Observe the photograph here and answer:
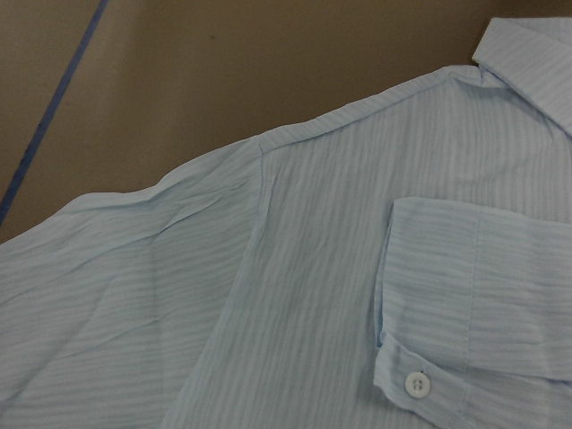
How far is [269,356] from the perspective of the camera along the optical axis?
235mm

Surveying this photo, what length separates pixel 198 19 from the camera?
13.78 inches

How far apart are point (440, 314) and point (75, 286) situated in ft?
0.753

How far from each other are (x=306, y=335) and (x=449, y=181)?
126 millimetres

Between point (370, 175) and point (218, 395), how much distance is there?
0.522ft

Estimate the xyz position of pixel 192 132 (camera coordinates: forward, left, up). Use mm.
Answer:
(307, 69, 60)

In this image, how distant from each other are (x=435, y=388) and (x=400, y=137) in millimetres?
151

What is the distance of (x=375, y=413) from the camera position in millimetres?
214

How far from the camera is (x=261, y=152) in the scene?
287 mm

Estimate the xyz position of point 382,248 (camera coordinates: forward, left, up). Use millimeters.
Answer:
(247, -57, -20)

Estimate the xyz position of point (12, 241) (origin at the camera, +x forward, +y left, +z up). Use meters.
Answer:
(0.300, 0.197, -0.019)

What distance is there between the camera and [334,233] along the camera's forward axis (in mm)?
256

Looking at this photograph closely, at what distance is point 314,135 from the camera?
0.284 metres

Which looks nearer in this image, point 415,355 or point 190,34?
point 415,355

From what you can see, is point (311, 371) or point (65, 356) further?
point (65, 356)

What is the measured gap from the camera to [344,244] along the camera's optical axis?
0.827 ft

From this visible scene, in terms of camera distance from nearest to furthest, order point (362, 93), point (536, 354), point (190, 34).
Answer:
1. point (536, 354)
2. point (362, 93)
3. point (190, 34)

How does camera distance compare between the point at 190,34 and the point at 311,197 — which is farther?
the point at 190,34

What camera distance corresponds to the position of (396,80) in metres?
0.289

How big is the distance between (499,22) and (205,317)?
0.913 feet

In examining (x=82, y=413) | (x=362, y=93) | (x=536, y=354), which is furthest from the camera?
(x=362, y=93)

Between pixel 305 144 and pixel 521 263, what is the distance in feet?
0.488

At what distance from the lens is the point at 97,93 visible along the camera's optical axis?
0.340 metres
